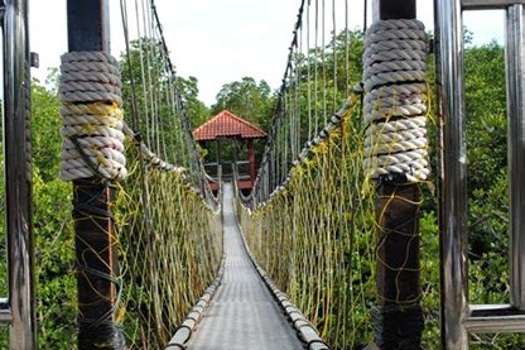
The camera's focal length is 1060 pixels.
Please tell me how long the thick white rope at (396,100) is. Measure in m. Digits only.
0.45
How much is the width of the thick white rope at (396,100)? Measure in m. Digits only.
0.18
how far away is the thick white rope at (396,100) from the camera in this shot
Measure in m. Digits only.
3.10
